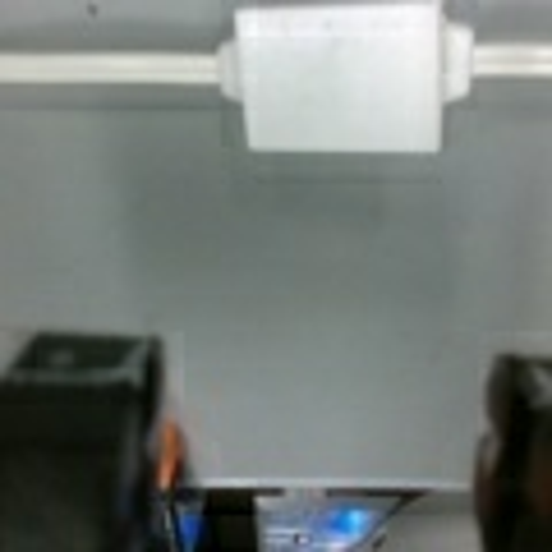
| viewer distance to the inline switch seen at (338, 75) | 15.0 cm |
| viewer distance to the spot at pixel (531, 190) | 18.3 cm |
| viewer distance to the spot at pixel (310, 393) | 21.4 cm |
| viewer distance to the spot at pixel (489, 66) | 16.1 cm |
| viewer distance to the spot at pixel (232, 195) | 19.0 cm |
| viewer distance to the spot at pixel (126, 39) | 17.5 cm |
